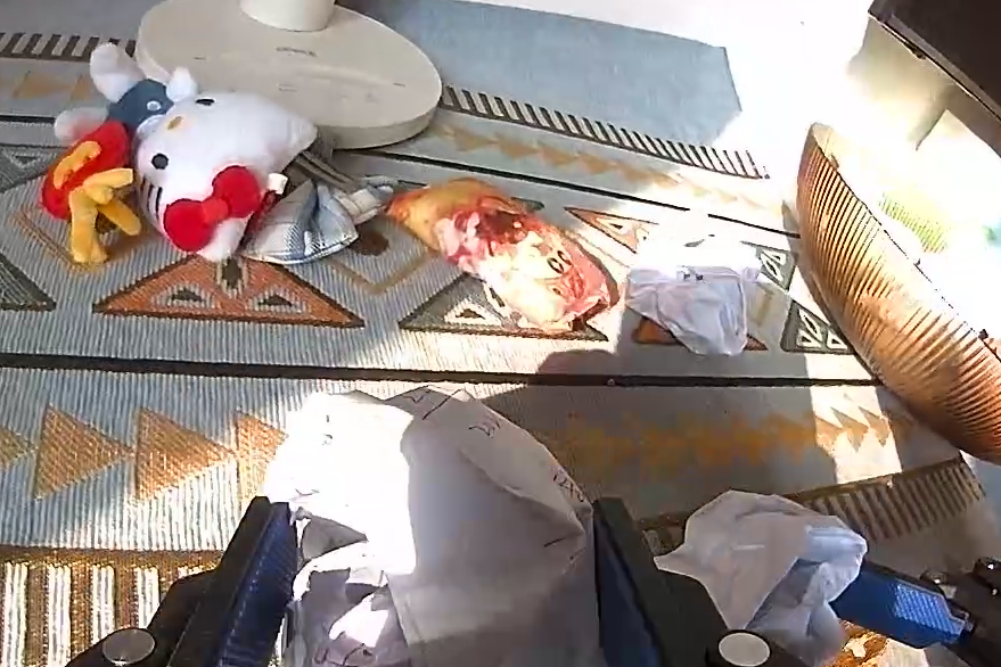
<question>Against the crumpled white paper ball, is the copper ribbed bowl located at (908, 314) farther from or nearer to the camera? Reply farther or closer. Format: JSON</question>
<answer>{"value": "farther"}</answer>
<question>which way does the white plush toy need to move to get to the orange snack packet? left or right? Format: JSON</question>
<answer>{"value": "right"}</answer>
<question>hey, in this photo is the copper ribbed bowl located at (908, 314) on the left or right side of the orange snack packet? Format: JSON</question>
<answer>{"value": "right"}</answer>
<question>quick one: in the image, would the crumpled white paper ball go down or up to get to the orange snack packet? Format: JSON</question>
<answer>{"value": "up"}</answer>
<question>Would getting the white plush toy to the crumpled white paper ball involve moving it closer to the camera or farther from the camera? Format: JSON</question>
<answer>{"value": "closer"}</answer>
